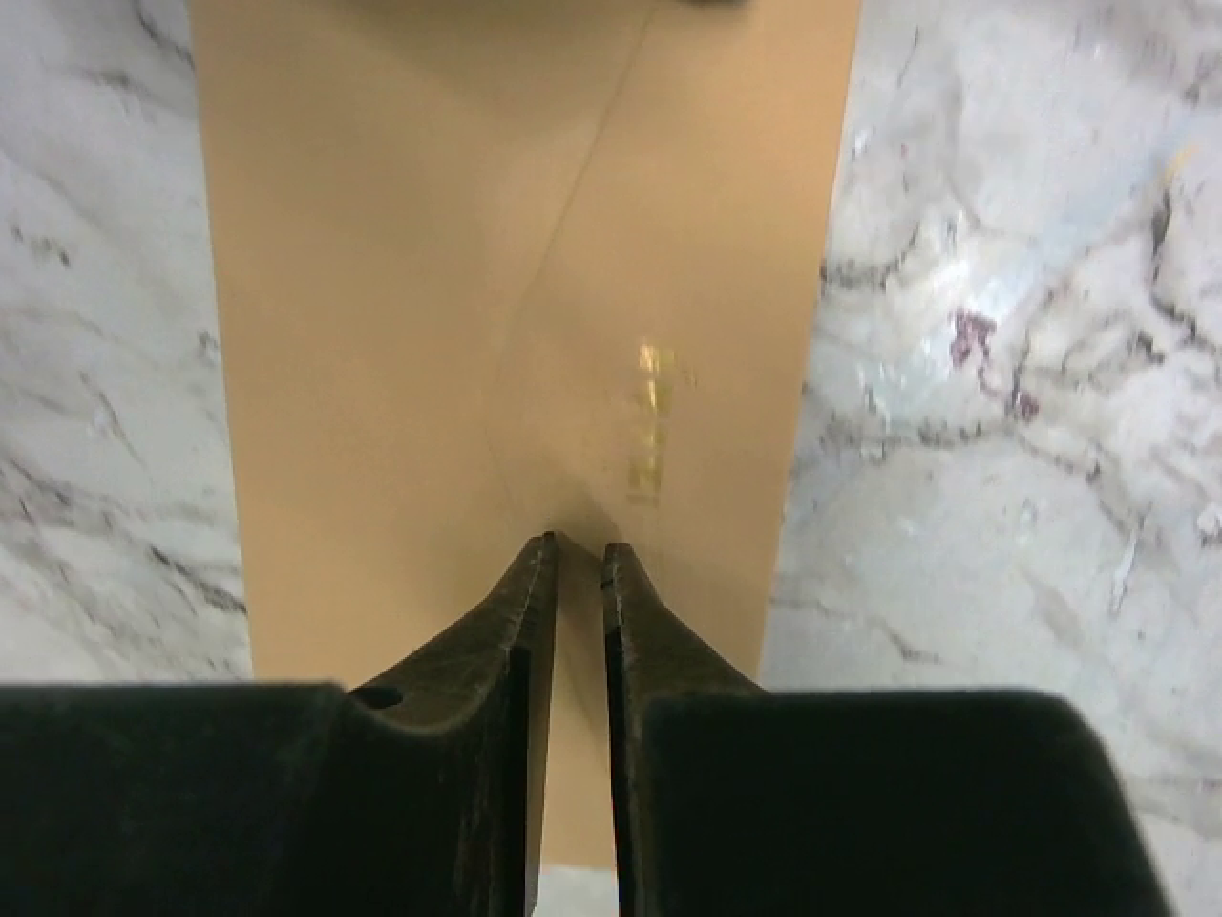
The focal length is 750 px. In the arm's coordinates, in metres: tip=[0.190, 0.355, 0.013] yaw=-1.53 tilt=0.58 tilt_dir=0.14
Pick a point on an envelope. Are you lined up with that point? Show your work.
Envelope: at (520, 228)
Going straight down, the gripper lands at: (588, 558)
Offset right in the image: about -0.009 m
Offset up in the image: about 0.063 m
Image right, in the arm's axes = (cos(yaw), sin(yaw)) = (cos(-1.53), sin(-1.53)) = (0.041, -0.999)
Image up, in the arm's axes = (-sin(yaw), cos(yaw)) = (0.999, 0.041)
Move = offset right * image right + offset up * image up = -0.009 * (0.041, -0.999) + 0.063 * (0.999, 0.041) = (0.063, 0.012) m
New position = tip + move = (0.190, 0.355) + (0.063, 0.012) = (0.253, 0.367) m
Length of the move = sqrt(0.063^2 + 0.012^2) = 0.064 m
Lined up (within 0.02 m)? 0.064 >= 0.02, so no
